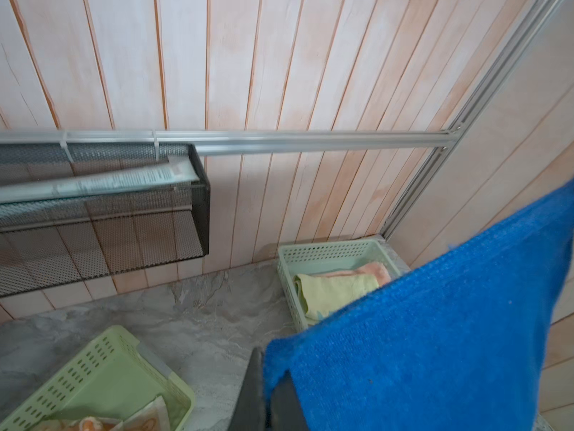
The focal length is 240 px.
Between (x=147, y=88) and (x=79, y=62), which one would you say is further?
(x=147, y=88)

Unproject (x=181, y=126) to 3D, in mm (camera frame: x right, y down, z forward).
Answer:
(-177, -138, 391)

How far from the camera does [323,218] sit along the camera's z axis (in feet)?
2.50

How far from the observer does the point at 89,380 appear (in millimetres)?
410

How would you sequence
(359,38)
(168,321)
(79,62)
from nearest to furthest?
1. (79,62)
2. (359,38)
3. (168,321)

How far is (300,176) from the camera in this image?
23.70 inches

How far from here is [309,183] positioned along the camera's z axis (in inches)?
24.91

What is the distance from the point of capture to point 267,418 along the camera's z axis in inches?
2.66

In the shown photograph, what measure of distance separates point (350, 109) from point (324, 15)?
18.4 cm

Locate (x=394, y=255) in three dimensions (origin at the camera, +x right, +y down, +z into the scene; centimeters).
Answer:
(37.6, 13.5, 88.9)

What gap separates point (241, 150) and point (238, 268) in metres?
0.34

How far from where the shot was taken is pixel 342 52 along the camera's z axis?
0.45 meters

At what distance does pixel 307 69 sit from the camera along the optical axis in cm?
43.9

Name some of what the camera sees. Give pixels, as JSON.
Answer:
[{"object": "black mesh basket", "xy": [79, 239]}]

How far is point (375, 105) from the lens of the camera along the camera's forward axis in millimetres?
570

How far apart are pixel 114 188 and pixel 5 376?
17.21 inches

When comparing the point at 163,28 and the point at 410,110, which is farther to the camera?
the point at 410,110

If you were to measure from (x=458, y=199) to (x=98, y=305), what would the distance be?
3.293 ft
